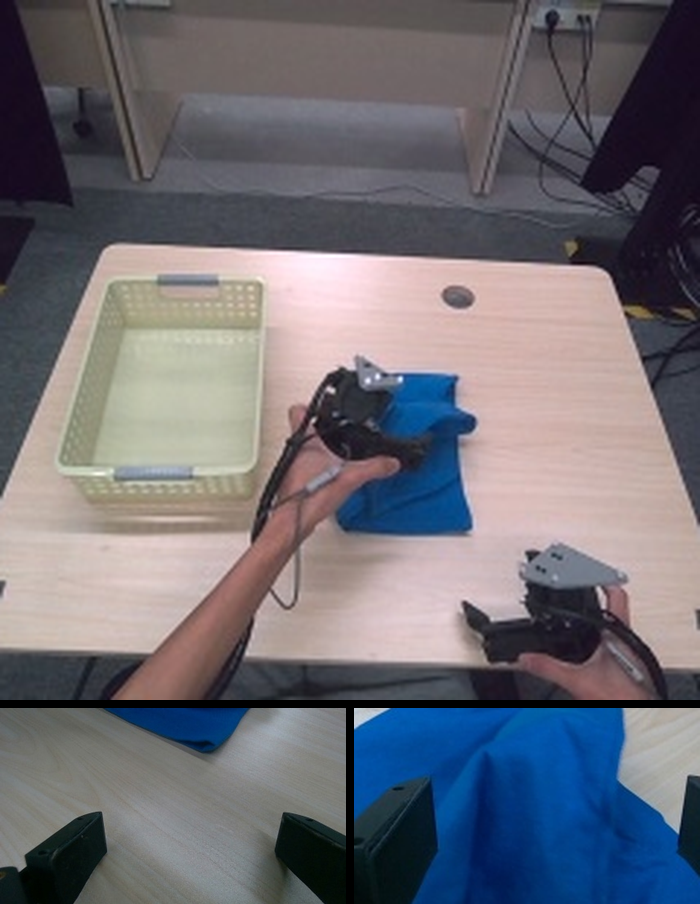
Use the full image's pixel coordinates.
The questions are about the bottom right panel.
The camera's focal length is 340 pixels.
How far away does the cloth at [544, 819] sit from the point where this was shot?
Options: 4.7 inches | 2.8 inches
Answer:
4.7 inches
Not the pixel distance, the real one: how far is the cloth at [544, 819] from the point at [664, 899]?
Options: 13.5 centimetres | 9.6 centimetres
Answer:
9.6 centimetres
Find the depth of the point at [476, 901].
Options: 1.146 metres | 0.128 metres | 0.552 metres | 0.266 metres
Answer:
0.128 metres
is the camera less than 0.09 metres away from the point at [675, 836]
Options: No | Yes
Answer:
No
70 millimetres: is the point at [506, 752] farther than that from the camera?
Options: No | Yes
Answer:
Yes
